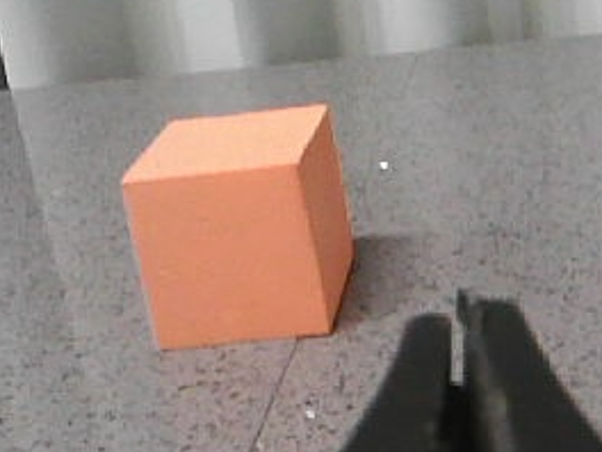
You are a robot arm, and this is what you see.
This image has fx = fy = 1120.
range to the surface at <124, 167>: 58.6cm.
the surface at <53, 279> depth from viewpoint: 46.9cm.
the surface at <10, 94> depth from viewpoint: 76.0cm.
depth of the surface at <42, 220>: 53.4cm.
